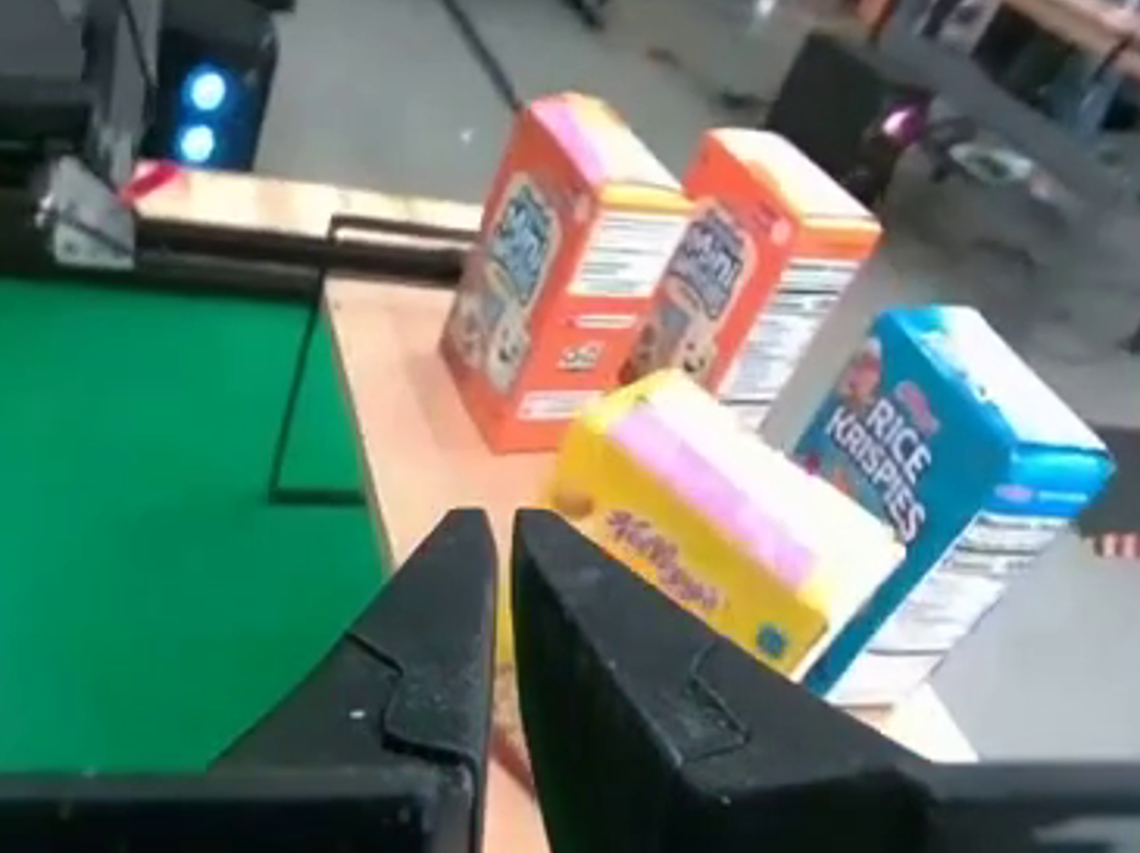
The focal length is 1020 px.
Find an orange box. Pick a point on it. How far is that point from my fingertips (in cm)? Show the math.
Where the fingertips would meet: at (530, 571), depth ≈ 10.9 cm
Orange box: at (588, 204), depth ≈ 35.1 cm
Ahead = object depth − fingertip depth = 35.1 − 10.9 = 24.2 cm
Right of the fingertips ≈ 4.3 cm
Down from the fingertips ≈ -8.5 cm
Distance = √(ahead² + right² + down²) = √(24.2² + 4.3² + (-8.5)²) = 26.0 cm
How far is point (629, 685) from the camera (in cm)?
6.9
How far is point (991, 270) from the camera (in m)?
3.482
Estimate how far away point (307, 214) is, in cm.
83.4
